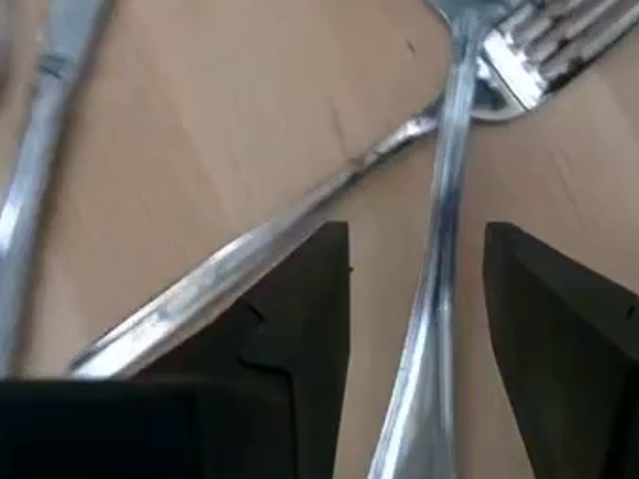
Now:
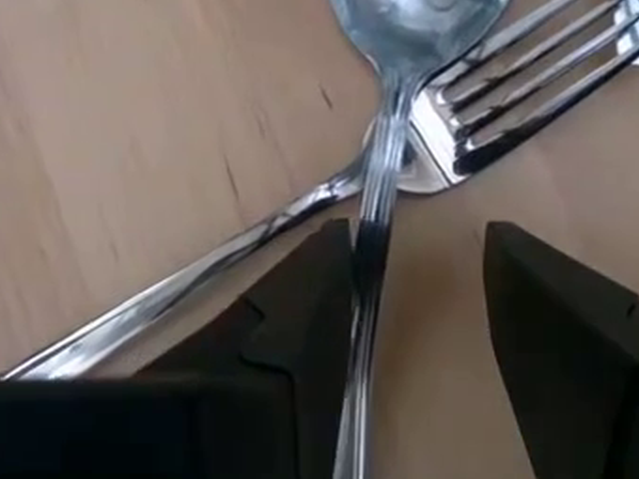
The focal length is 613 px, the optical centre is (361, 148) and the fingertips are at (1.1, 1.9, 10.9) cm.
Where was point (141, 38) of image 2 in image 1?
[254, 15]
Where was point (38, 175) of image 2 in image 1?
[180, 133]
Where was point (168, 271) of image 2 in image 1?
[281, 208]
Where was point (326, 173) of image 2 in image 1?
[411, 113]
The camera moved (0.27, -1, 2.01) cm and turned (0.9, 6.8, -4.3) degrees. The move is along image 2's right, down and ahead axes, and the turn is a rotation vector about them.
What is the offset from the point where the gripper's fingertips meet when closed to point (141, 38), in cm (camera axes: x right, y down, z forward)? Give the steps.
In image 1: (254, 15)
Lens distortion: small
Without the rotation = (254, 15) rotated by (-0.9, -6.8, 4.3) degrees = (188, 11)
Disparity in x = 188 - 141 = 47 px
Pixels from centre = 188 - 361 = -173 px
Depth = (focal length · move right - pixels from centre · move ahead) / disparity = (613 · 0.27 - (-173) · 2.01) / 47 = (165.51 - (-347.73)) / 47 = 513.24 / 47 = 10.9 cm
Right of the camera = (x - centre x) · depth / focal length = (141 - 361) · 10.9 / 613 = -3.9 cm
Down from the camera = (y - centre y) · depth / focal length = (38 - 148) · 10.9 / 613 = -2.0 cm
Offset = (right, down, depth) - fingertips = (-3.9, -2.0, 10.9) - (1.1, 1.9, 10.9) = (-5.0, -3.9, 0.0) cm
If I closed now, would that point be between the fingertips? no
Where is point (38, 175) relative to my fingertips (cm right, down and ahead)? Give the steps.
In image 1: (180, 133)
Lens distortion: small
Without the rotation = (180, 133) rotated by (-0.9, -6.8, 4.3) degrees = (99, 125)
Disparity in x = 99 - 38 = 61 px
Pixels from centre = 99 - 361 = -262 px
Depth = (focal length · move right - pixels from centre · move ahead) / disparity = (613 · 0.27 - (-262) · 2.01) / 61 = (165.51 - (-526.62)) / 61 = 692.13 / 61 = 11.3 cm
Right of the camera = (x - centre x) · depth / focal length = (38 - 361) · 11.3 / 613 = -6.0 cm
Down from the camera = (y - centre y) · depth / focal length = (175 - 148) · 11.3 / 613 = 0.5 cm
Offset = (right, down, depth) - fingertips = (-6.0, 0.5, 11.3) - (1.1, 1.9, 10.9) = (-7.1, -1.4, 0.4) cm
If I closed now, would that point be between the fingertips? no
